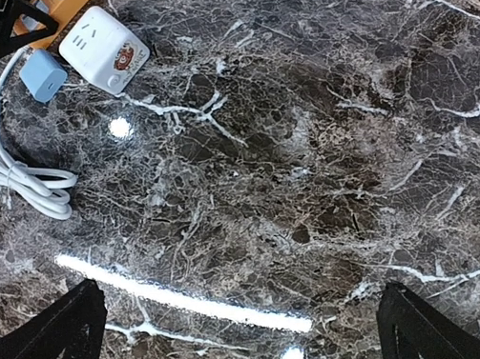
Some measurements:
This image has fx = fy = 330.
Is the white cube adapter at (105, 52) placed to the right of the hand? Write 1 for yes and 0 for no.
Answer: 0
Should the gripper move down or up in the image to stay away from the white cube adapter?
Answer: Down
